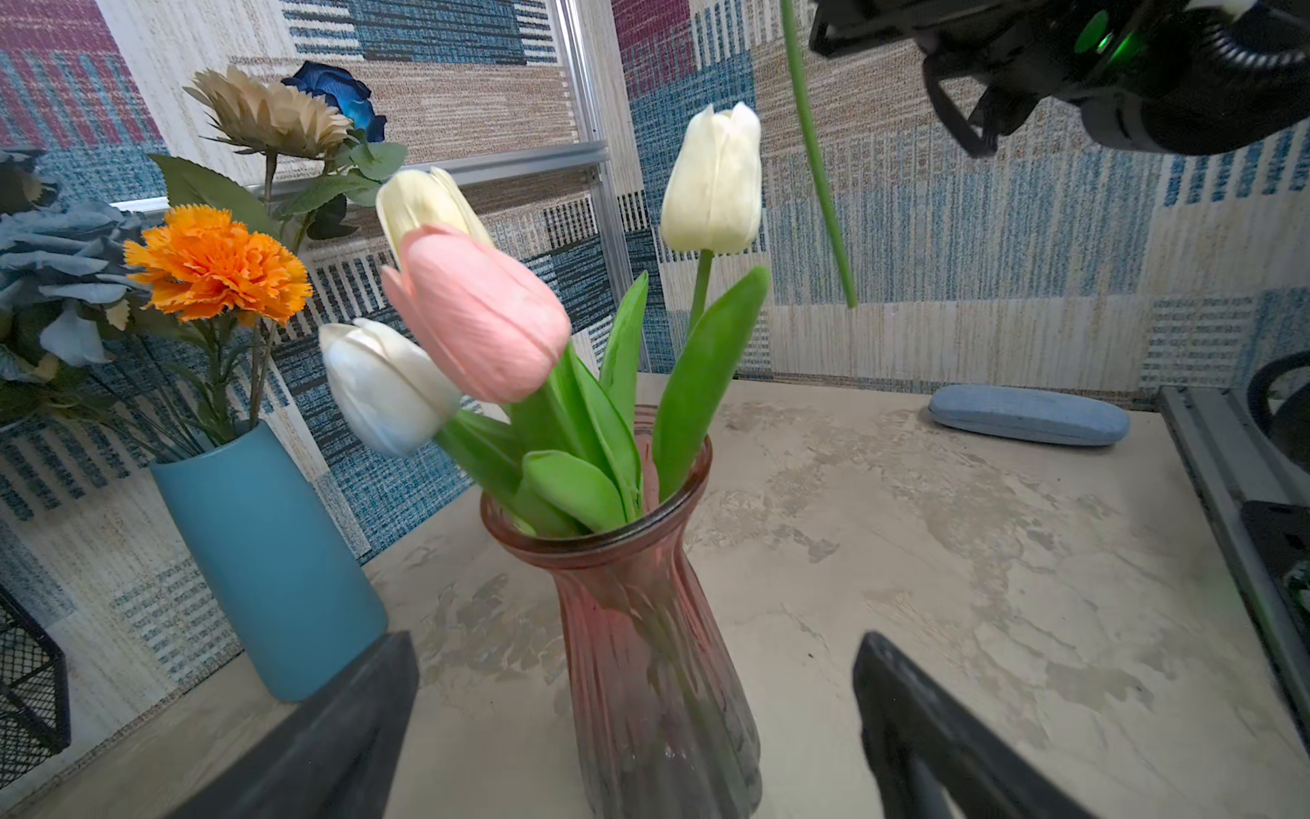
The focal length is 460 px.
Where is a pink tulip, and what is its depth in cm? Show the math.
Pixel: (484, 314)
Edges: (431, 357), (516, 261)
Size in the image = √((516 − 431)² + (357 − 261)²) = 128 px
Actual size ≈ 3.0 cm
Distance from the camera = focal length × actual size / size in the image = 460 × 3.0 / 128 = 10.8 cm
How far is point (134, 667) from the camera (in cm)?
43.2
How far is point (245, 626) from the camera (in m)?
0.36
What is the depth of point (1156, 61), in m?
0.20
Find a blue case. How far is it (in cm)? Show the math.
Pixel: (1021, 413)
Edges: (1025, 440), (1032, 389)
Size in the image = √((1032 − 1025)² + (440 − 389)²) = 51 px
Actual size ≈ 5.4 cm
Distance from the camera = focal length × actual size / size in the image = 460 × 5.4 / 51 = 48.7 cm
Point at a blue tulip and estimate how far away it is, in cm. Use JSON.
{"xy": [325, 80], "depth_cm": 38.6}
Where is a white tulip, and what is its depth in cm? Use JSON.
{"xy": [398, 399], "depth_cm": 13.9}
